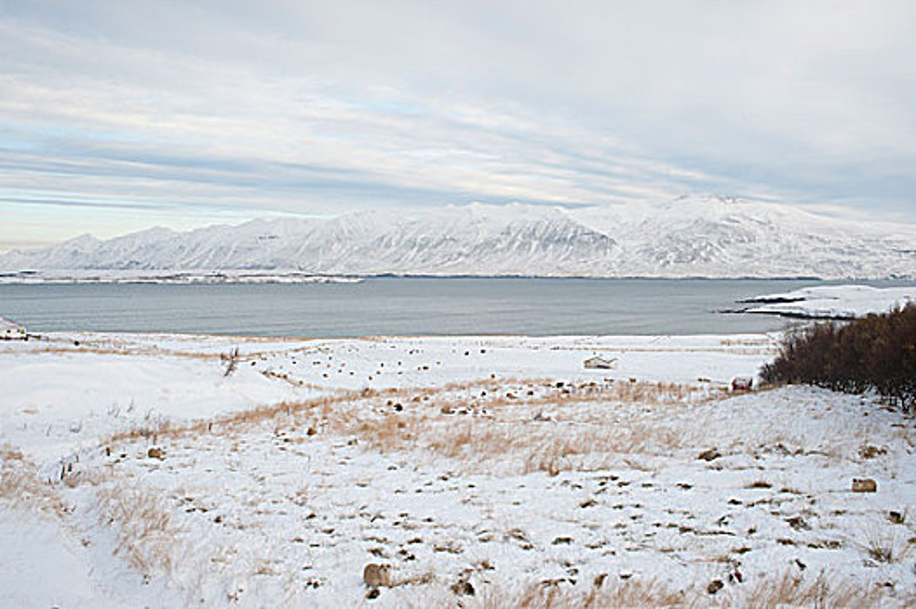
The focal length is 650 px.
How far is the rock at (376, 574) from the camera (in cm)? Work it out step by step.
Edge pixels: (362, 575), (390, 575)
Real size ≈ 24.2 cm
Size in the image = 390 - 362 = 28 px
Distance = focal length · real size / size in the image = 650 · 24.2 / 28 = 561.8 cm
